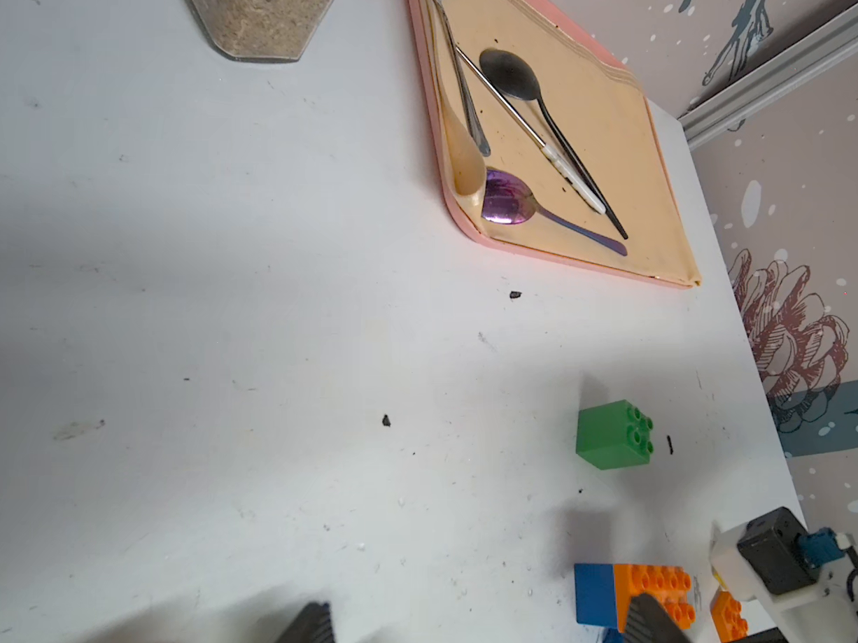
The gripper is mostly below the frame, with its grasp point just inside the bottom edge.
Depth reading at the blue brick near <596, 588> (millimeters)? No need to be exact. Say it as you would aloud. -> Two hundred eighty-two millimetres
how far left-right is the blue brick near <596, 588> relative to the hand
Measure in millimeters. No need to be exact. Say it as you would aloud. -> Right seventy-three millimetres
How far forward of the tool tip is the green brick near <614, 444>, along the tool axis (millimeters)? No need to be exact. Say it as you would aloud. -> One hundred eighty-eight millimetres
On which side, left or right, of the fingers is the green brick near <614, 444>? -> Right
